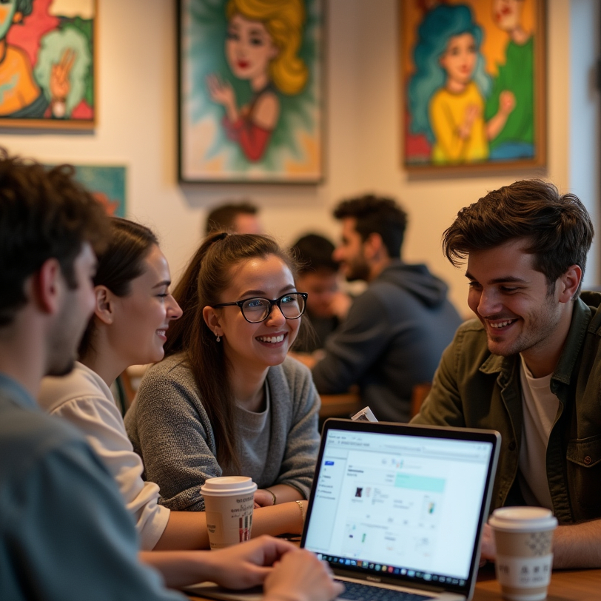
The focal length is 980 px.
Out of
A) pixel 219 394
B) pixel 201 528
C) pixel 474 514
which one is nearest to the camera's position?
pixel 474 514

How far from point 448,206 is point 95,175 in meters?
1.64

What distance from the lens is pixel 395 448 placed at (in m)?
1.57

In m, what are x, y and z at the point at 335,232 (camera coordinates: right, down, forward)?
(0.18, -0.35, 5.09)

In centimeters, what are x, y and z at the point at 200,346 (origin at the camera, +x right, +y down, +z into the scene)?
(-22, 10, 218)

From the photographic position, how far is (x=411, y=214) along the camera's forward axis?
487 cm

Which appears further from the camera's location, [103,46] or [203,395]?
[103,46]

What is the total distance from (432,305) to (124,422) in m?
1.93

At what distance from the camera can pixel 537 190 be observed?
2.02 metres

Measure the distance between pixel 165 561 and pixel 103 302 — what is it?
570 mm

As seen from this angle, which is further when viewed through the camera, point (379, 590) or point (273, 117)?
point (273, 117)

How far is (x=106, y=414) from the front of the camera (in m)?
1.69

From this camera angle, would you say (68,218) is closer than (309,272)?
Yes

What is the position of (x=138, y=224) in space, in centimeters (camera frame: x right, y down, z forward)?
(-33, -15, 199)

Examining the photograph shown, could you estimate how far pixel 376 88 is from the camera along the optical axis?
16.4 feet

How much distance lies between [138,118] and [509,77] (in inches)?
65.6

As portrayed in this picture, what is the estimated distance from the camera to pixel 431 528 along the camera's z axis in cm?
148

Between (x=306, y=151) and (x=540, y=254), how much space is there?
3.05m

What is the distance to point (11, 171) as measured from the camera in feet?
3.99

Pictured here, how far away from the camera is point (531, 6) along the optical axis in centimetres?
424

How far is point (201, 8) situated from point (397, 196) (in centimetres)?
131

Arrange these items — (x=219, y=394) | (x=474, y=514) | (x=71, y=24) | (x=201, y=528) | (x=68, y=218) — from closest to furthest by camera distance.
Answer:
(x=68, y=218), (x=474, y=514), (x=201, y=528), (x=219, y=394), (x=71, y=24)

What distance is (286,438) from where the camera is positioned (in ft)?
7.36
